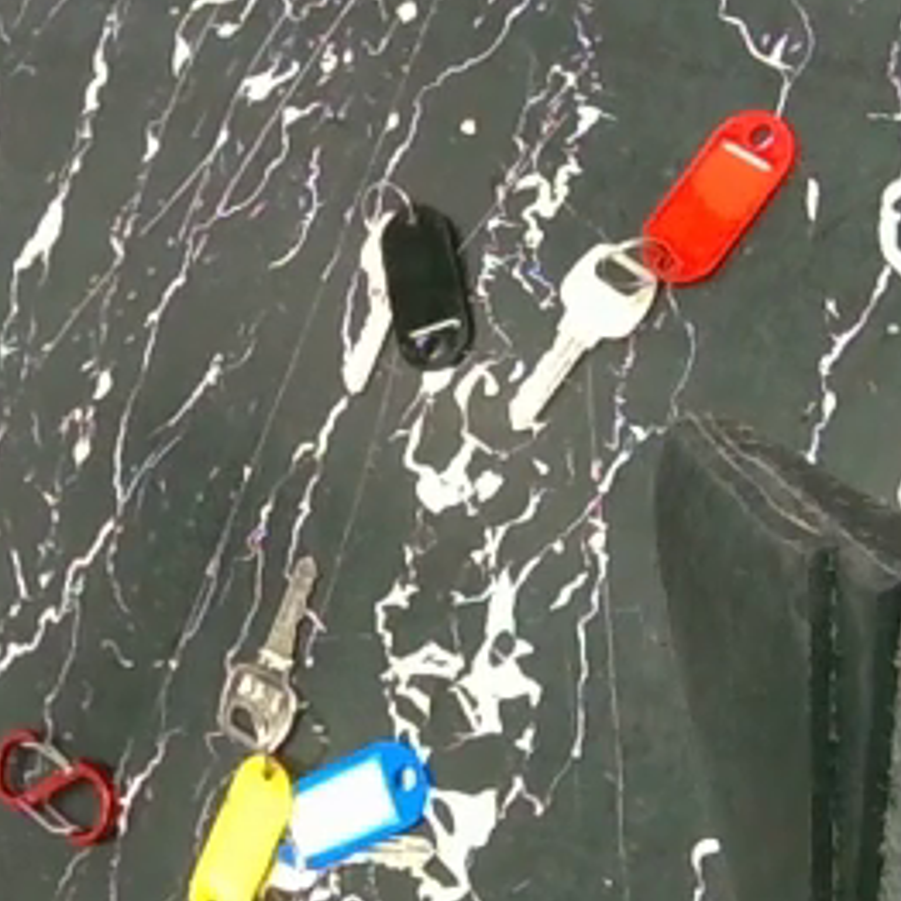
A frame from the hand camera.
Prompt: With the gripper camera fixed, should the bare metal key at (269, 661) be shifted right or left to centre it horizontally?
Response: right

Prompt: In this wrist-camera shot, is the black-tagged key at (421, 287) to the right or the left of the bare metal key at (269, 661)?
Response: right

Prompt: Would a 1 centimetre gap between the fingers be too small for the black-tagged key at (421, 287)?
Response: Yes

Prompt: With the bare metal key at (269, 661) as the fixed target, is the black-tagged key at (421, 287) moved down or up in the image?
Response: down

